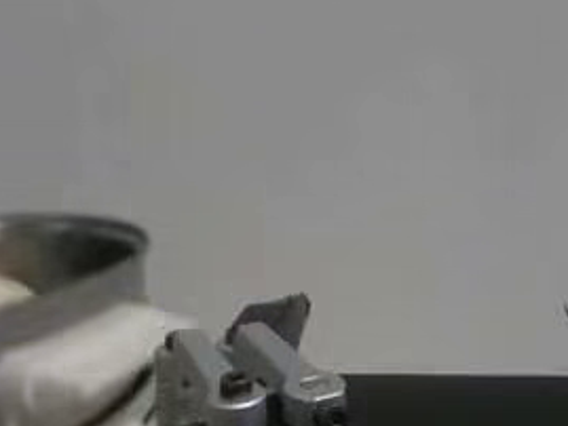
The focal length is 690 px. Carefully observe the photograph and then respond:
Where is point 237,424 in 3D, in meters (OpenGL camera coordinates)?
(-0.008, -0.043, -0.148)

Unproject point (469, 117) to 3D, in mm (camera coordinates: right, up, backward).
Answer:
(153, 78, -549)

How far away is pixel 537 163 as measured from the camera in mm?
531

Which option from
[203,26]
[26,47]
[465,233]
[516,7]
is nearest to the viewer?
[516,7]

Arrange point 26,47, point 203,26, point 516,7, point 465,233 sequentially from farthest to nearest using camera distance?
1. point 26,47
2. point 203,26
3. point 465,233
4. point 516,7

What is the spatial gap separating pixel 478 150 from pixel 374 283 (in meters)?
0.149

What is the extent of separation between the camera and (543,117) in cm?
52.3

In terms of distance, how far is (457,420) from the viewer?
15.1 cm

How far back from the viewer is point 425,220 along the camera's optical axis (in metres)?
0.581

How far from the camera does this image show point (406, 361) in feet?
2.005

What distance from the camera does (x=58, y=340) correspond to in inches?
13.21

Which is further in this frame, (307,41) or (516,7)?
(307,41)

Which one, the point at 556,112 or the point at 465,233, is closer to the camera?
the point at 556,112

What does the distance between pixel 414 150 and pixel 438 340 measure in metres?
0.165

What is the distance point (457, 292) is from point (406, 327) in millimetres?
57

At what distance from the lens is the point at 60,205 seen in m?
0.745

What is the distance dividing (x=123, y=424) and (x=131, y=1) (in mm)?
426

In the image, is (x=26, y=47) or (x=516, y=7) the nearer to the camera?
(x=516, y=7)

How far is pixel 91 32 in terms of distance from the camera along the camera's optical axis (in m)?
0.695

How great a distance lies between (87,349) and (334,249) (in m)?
0.320

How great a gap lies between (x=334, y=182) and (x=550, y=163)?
187mm

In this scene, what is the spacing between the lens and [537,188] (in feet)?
1.755

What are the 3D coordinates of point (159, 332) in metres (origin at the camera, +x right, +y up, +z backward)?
(-0.059, -0.058, -0.364)
